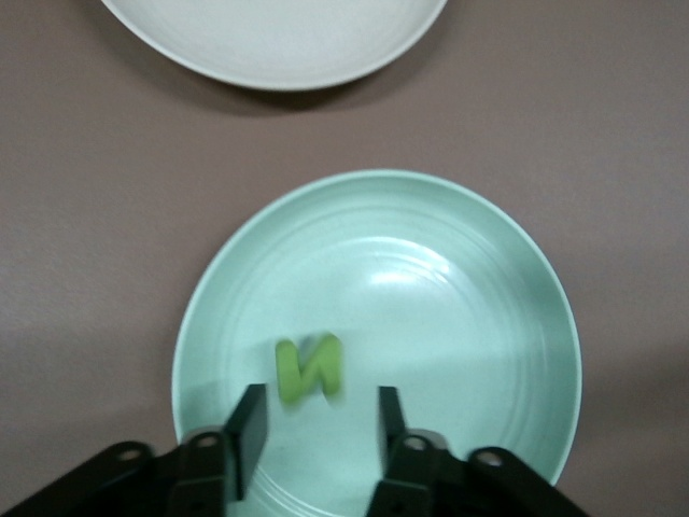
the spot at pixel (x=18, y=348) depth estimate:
19 centimeters
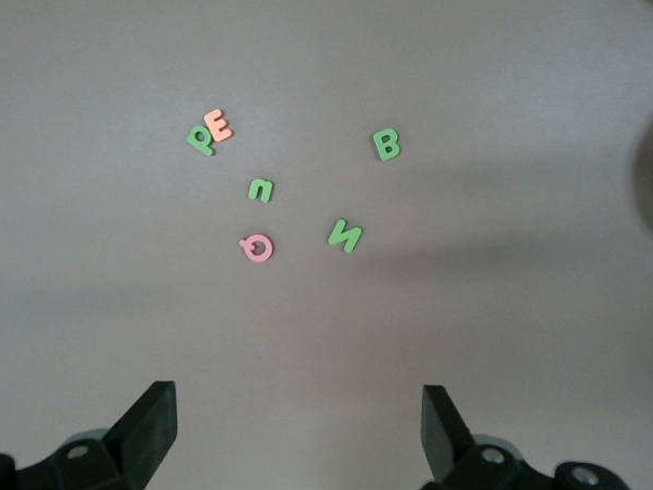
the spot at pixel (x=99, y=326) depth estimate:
53 centimeters
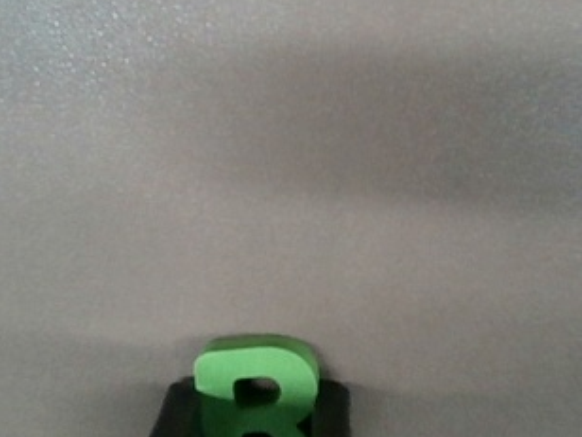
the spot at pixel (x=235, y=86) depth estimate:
15 centimeters
